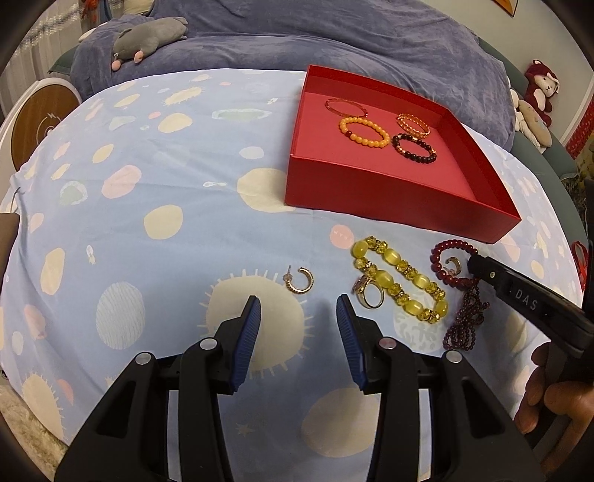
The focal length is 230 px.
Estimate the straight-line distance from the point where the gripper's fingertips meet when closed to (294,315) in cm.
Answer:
1.2

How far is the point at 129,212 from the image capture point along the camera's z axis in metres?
0.155

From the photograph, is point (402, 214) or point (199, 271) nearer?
point (199, 271)

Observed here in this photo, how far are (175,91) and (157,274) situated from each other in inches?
12.87

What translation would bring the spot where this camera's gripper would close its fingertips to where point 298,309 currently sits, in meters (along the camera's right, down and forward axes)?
(0.001, 0.008, 0.008)

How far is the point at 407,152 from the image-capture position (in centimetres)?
23.7

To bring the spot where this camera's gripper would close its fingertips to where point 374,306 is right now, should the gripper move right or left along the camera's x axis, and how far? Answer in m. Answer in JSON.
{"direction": "right", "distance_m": 0.052}

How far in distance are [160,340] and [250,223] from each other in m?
0.104

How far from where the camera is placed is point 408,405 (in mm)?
47

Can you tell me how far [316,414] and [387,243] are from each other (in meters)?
0.133

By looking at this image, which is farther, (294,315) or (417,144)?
(417,144)

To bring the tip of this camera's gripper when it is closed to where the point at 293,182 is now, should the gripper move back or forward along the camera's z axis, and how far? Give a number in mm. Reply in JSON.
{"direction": "forward", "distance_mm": 24}

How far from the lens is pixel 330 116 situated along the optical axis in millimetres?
263

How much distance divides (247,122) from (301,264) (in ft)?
0.602

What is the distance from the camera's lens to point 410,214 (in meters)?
0.169

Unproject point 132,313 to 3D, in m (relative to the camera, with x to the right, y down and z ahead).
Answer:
(-0.110, 0.049, 0.118)

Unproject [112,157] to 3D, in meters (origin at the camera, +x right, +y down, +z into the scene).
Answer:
(-0.215, -0.098, 0.187)

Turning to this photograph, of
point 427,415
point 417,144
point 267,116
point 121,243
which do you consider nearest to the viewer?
point 427,415

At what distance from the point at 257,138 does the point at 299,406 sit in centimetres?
23.7

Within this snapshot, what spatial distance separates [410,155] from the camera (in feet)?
0.782

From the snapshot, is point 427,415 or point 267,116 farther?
point 267,116

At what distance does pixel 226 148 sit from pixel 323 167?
118 millimetres

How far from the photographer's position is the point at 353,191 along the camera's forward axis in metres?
0.156

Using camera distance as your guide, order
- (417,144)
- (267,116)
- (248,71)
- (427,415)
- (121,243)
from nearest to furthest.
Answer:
(427,415)
(121,243)
(267,116)
(417,144)
(248,71)

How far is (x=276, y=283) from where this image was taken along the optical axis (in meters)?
0.145

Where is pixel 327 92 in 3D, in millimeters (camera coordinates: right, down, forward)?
(46, -227, 293)

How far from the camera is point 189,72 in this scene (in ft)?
1.097
